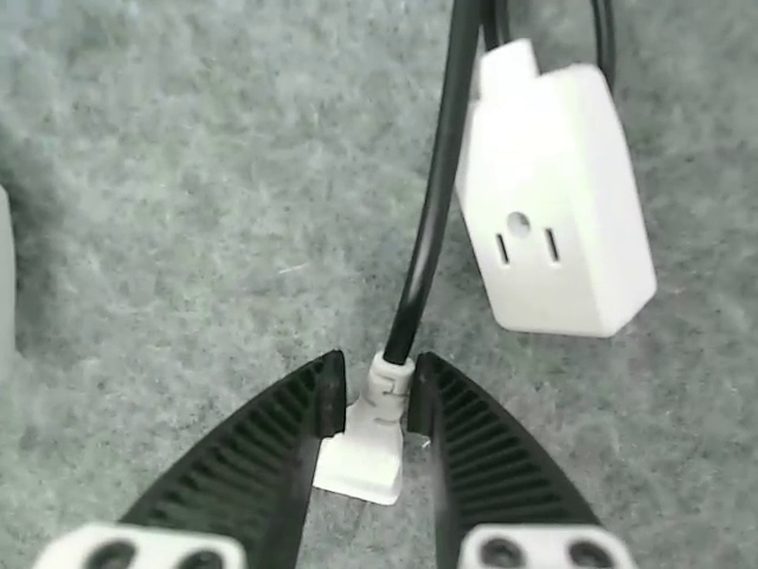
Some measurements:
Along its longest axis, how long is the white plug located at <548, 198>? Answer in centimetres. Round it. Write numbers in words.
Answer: Six centimetres.
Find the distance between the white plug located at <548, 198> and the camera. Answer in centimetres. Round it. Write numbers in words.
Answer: Eleven centimetres.
